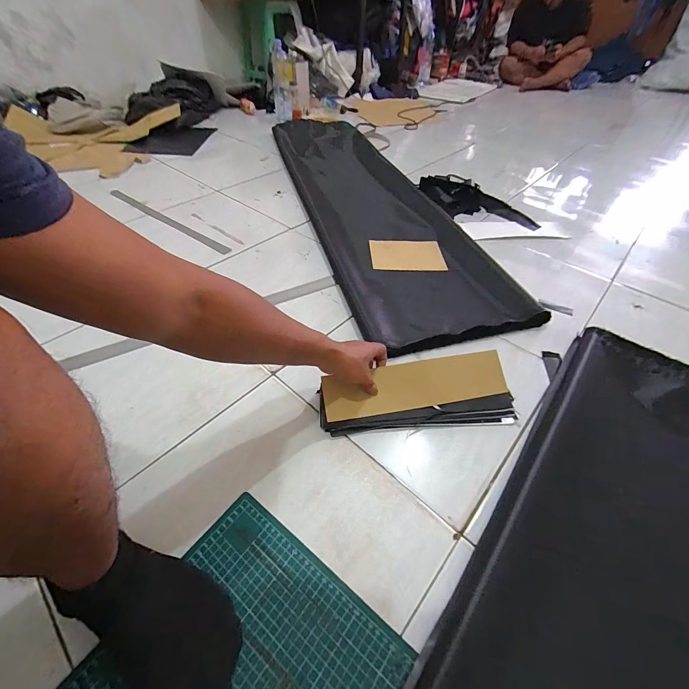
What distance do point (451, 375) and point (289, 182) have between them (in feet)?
3.384

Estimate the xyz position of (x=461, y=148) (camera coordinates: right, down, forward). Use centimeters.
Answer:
(59.9, -100.1, 169.1)

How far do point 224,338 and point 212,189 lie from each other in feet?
3.651

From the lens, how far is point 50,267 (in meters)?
0.186

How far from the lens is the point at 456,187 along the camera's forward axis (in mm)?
1185

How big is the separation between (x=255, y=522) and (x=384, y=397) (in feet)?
0.890

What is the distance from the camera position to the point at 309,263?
2.948 ft

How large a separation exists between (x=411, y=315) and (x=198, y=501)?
1.754ft

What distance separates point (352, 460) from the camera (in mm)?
521

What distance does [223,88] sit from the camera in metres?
1.930

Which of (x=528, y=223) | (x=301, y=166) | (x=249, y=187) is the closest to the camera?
(x=528, y=223)

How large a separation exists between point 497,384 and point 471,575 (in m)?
0.305

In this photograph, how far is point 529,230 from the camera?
41.41 inches

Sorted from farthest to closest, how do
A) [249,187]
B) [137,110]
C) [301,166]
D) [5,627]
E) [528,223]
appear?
[137,110] > [301,166] > [249,187] > [528,223] > [5,627]

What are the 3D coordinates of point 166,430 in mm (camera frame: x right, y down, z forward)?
(-297, 143, 550)

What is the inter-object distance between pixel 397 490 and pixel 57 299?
0.458 meters

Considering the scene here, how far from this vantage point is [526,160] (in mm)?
1549

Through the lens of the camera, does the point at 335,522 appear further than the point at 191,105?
No

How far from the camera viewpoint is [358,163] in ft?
4.449

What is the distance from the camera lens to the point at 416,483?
1.645 ft

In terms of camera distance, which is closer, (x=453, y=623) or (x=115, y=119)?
(x=453, y=623)

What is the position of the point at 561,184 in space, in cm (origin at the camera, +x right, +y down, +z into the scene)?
(103.1, -76.2, 156.9)

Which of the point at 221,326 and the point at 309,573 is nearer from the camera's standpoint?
the point at 221,326
